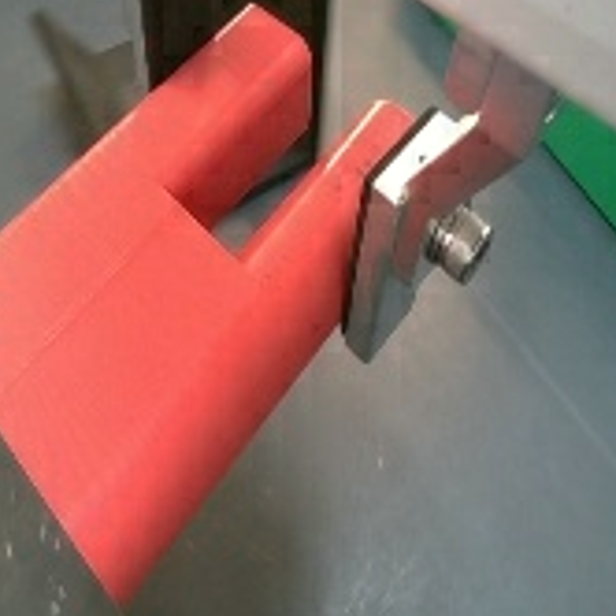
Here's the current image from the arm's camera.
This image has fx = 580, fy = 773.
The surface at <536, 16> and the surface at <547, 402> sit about 7.6 in from each other.
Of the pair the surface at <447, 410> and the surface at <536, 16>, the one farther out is the surface at <447, 410>.
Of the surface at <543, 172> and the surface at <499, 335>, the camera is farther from the surface at <543, 172>.
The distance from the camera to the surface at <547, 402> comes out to 9.5 in.
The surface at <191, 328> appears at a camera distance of 4.6 in.
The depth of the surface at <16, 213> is 10.7 in.
